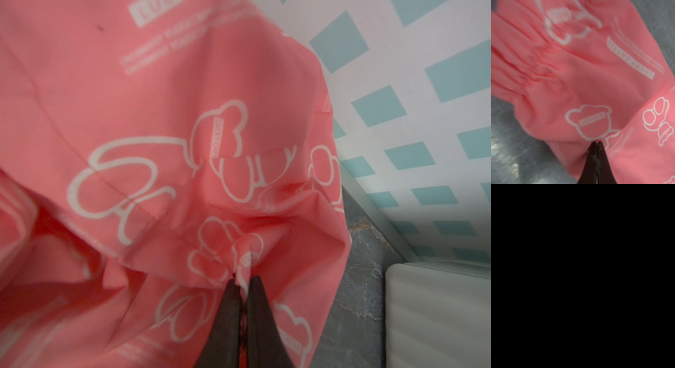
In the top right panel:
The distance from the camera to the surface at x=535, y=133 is 0.083 meters.
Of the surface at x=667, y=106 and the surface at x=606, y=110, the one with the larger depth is the surface at x=667, y=106.
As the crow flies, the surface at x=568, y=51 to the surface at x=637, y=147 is 0.120 meters.
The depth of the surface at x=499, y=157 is 0.080 meters.
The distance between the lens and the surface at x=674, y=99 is 0.129 meters.
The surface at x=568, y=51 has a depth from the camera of 0.082 meters.
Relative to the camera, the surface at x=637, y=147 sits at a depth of 0.113 meters.
